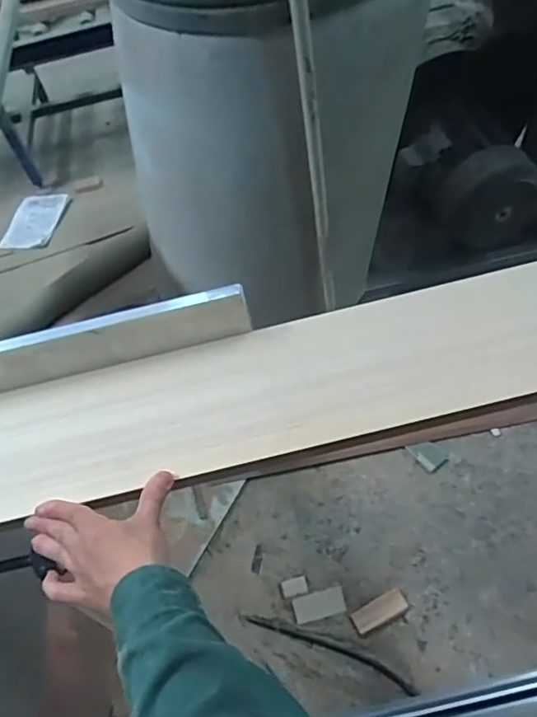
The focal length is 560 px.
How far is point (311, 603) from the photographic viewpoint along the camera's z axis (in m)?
1.260

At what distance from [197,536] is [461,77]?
133.9 cm

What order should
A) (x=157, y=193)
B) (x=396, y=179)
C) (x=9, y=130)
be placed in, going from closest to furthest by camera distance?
(x=157, y=193) < (x=396, y=179) < (x=9, y=130)

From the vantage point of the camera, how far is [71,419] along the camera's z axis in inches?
24.35

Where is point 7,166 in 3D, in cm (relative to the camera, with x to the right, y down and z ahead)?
(-101.1, -74.0, 215.7)

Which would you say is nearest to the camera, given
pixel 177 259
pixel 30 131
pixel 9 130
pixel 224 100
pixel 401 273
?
pixel 224 100

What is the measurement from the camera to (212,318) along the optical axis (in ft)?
2.030

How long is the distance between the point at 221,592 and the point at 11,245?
1.495 meters

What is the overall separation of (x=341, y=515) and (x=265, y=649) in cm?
34.7

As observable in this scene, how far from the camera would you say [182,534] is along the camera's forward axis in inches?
53.17

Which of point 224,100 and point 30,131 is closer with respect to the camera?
point 224,100

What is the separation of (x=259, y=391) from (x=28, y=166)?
194.6cm

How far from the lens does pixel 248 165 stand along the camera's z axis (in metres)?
1.056

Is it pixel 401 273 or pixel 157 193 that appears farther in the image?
pixel 401 273

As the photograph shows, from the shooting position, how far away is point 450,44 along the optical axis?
1.382 metres

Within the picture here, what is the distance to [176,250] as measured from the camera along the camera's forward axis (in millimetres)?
1246

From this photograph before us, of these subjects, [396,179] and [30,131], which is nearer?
[396,179]

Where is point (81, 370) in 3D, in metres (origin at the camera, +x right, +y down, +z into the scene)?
(-0.215, 0.014, 0.641)

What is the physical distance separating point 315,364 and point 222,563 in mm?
872

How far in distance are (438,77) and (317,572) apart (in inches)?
49.50

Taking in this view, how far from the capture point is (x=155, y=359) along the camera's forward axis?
2.101 ft

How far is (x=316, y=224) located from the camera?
1.163 m

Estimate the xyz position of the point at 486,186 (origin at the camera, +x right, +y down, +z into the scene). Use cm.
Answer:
(51.5, -40.6, 131.8)
